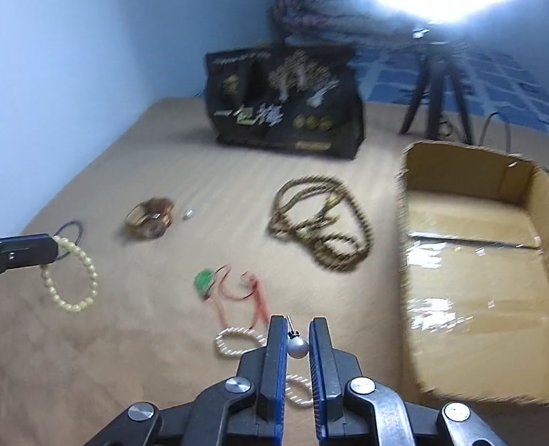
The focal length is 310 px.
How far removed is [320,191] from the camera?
1.200ft

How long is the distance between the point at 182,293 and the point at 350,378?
0.23 meters

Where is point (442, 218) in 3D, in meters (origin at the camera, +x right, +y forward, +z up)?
(0.176, 0.293, 0.007)

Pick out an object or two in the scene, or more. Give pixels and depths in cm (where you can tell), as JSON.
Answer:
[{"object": "black printed bag", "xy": [287, 109], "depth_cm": 41.4}, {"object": "brown bead necklace", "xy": [320, 225]}, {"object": "bracelet", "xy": [71, 276]}, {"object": "small pearl earring", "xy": [298, 348], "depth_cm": 11.6}, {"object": "open cardboard box", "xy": [498, 276], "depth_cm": 23.1}, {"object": "tripod", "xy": [434, 104], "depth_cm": 32.4}]

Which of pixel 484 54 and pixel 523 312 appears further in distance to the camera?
pixel 484 54

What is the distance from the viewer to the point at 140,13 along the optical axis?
562 millimetres

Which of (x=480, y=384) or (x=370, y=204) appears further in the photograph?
(x=370, y=204)

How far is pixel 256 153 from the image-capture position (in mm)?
458

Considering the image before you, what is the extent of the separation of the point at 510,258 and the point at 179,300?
328 millimetres

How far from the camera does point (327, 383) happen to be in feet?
0.26

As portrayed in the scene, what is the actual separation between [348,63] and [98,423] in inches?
18.43

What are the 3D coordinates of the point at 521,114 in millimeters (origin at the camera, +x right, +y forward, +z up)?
(553, 510, 261)

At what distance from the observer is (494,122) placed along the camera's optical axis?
0.46 m

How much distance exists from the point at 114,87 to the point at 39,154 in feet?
0.73

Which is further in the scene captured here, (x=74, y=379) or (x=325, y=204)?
(x=325, y=204)

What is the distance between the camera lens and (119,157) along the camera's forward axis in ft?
1.77

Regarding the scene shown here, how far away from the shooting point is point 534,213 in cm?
25.9

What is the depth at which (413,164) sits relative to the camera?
31.3 cm
